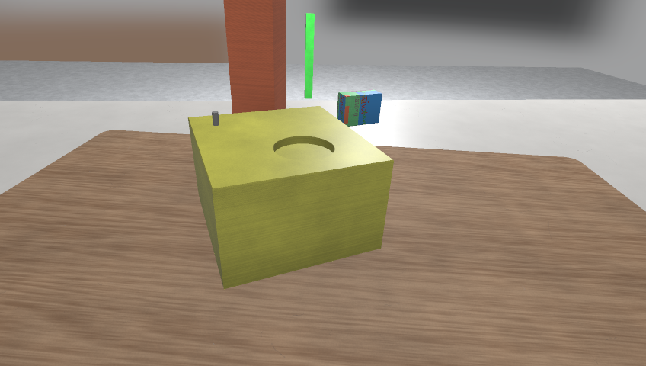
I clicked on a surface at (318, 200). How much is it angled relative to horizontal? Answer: approximately 90°
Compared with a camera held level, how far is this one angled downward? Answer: approximately 29°
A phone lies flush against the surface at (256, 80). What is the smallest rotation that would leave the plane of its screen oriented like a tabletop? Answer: approximately 90°
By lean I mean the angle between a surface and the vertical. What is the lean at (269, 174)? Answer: approximately 90°
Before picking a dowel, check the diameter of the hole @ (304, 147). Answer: approximately 44 mm
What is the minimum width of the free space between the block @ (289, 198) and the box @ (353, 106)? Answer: approximately 160 mm
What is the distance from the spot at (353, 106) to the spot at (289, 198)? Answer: approximately 319 mm
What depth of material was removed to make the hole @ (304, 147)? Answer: approximately 6 mm
